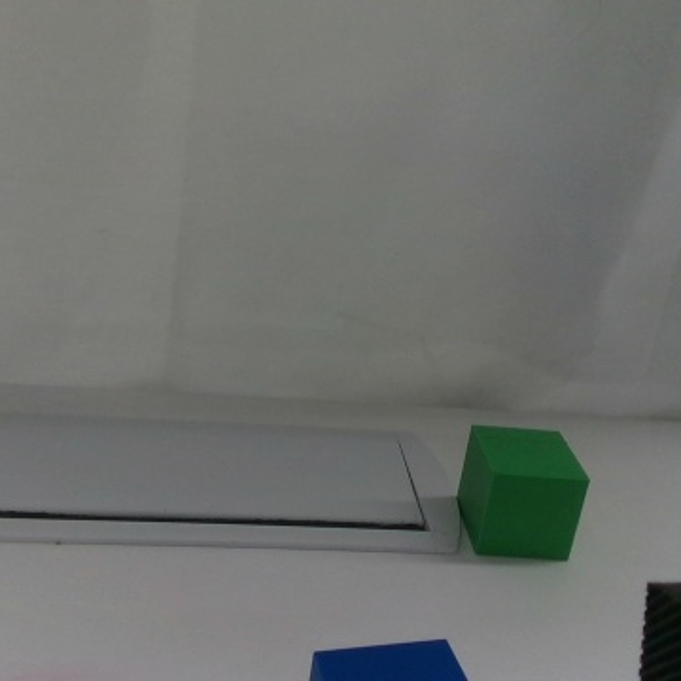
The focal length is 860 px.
What's the green cube's width in cm? Answer: 6.4
Let me know the depth of the long grey-framed panel. Measure in cm. Answer: 46.4
need distance the long grey-framed panel near (116, 471) to the green cube near (521, 494)
Measure in cm. Answer: 21.4
Depth estimate for the green cube, please. Measure in cm. Answer: 42.5
